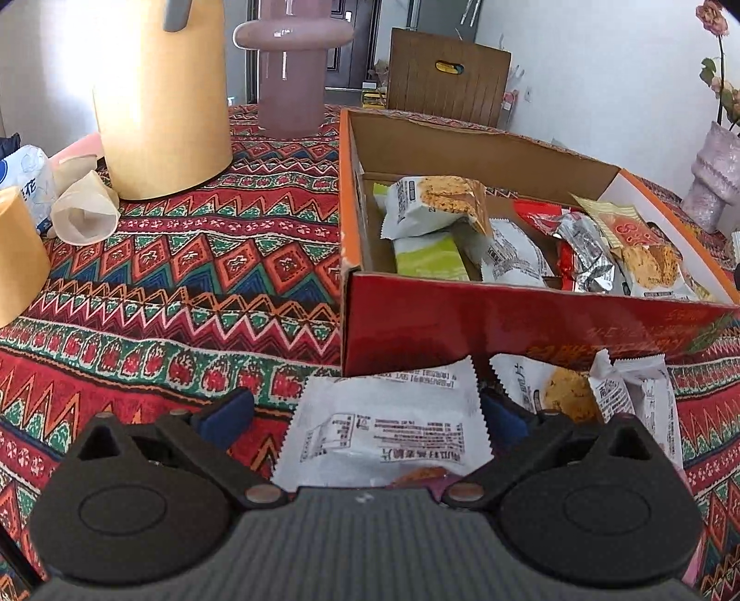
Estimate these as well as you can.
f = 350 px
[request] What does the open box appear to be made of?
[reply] Cardboard
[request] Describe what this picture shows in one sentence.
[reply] A black gripper reaches toward wrapped snacks in front of an open box of more snacks on a table with a patterned red cloth.
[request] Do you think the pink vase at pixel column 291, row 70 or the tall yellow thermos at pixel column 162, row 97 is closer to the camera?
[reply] The tall yellow thermos.
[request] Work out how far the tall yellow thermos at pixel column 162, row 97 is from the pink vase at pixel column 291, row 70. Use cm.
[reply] About 18.3 cm.
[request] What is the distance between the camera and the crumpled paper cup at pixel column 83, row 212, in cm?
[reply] About 21.6 cm.
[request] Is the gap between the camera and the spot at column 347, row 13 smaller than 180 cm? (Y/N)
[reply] N.
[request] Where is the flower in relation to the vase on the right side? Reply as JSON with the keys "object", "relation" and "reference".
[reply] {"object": "flower", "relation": "in", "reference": "vase"}
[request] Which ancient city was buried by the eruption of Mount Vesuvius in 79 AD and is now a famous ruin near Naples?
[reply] The city was Pompeii.
